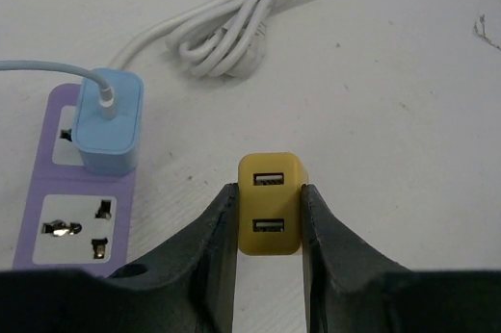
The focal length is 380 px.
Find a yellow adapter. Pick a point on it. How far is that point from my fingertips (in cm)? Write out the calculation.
Where the fingertips would meet: at (273, 190), depth ≈ 14.8 cm
Yellow adapter: at (272, 178), depth ≈ 14.7 cm
Ahead = object depth - fingertip depth = 14.7 - 14.8 = -0.1 cm
Right of the fingertips ≈ 0.0 cm
Down from the fingertips ≈ -0.5 cm
Distance = √(ahead² + right² + down²) = √((-0.1)² + 0.0² + (-0.5)²) = 0.5 cm
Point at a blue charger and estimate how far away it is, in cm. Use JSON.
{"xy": [107, 143], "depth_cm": 16.7}
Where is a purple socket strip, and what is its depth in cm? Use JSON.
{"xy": [51, 178], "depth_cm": 19.1}
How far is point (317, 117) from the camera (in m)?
0.30
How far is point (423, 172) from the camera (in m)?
0.32
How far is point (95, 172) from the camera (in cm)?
19.5
